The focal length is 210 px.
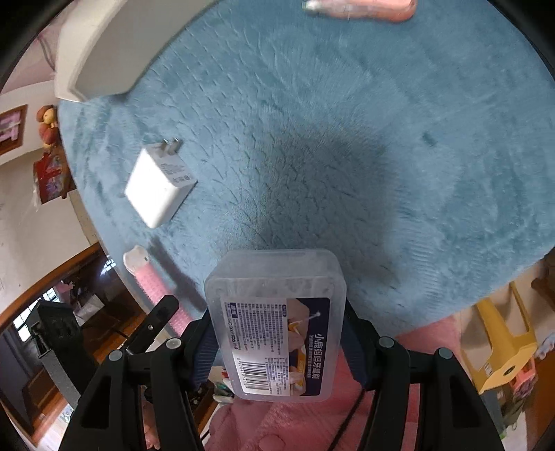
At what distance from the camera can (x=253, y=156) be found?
95 mm

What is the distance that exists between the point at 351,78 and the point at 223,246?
0.111 metres

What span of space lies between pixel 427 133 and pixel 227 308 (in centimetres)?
11.4

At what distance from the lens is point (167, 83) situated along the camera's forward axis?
3.47 inches

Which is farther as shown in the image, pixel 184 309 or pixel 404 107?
pixel 184 309

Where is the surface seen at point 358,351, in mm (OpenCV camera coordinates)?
(32, 44, 76)

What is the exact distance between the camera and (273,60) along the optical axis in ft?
0.231

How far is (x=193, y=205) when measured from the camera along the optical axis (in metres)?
0.119

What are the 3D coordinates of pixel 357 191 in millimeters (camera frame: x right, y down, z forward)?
(33, -23, 87)

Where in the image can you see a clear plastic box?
(278, 323)

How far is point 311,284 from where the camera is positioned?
81 mm

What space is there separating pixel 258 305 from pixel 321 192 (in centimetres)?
5.6

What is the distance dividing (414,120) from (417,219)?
0.044m

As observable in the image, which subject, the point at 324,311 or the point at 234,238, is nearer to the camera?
the point at 324,311

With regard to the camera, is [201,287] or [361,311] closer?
[361,311]

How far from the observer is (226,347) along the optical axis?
3.70 inches

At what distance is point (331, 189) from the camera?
90 mm

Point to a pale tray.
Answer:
(101, 59)

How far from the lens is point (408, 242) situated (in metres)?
0.087
